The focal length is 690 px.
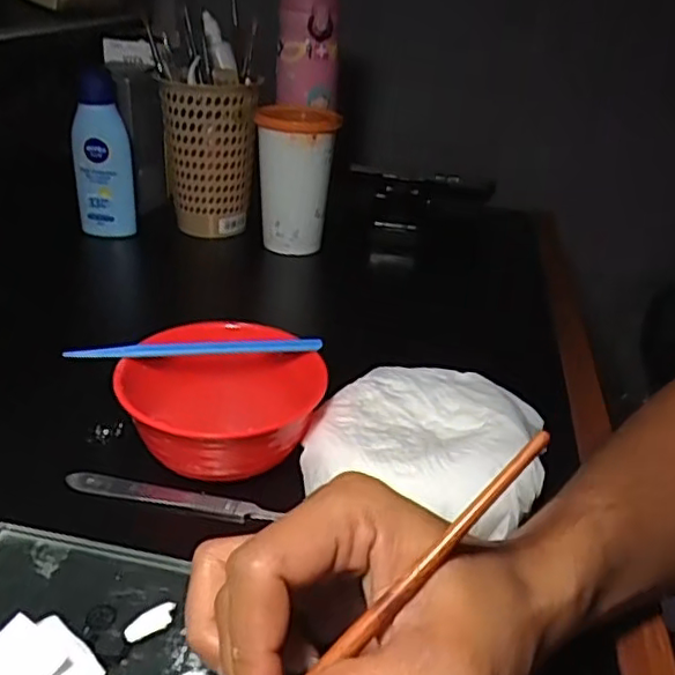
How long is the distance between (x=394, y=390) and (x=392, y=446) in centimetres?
5.2

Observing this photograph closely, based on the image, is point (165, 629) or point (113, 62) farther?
point (113, 62)

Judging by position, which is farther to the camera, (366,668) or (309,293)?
(309,293)

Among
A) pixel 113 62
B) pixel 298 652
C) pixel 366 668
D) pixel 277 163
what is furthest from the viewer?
pixel 113 62

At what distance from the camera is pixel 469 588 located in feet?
0.719

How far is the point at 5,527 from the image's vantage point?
0.324 meters

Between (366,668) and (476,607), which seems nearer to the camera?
(366,668)

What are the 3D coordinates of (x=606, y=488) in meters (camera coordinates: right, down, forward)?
(0.111, 0.062, 0.285)

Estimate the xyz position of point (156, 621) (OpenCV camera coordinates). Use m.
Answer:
(-0.073, 0.115, 0.280)

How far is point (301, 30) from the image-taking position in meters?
0.639

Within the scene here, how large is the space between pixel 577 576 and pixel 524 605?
0.033 metres

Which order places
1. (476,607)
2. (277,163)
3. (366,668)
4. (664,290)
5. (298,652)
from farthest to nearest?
(664,290) > (277,163) > (298,652) > (476,607) > (366,668)

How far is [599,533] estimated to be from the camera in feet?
0.888

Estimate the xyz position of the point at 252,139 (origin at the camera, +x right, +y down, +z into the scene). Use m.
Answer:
(-0.080, -0.186, 0.648)

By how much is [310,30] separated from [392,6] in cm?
12.5

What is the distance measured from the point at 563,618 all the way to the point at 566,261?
0.791m

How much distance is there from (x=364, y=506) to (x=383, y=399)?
0.535 ft

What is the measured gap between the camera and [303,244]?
25.63 inches

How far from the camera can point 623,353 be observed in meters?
1.179

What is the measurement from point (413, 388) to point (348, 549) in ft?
0.597

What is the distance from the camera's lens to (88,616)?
287mm

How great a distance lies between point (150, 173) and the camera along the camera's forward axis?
692 mm

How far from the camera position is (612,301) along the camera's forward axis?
3.508ft
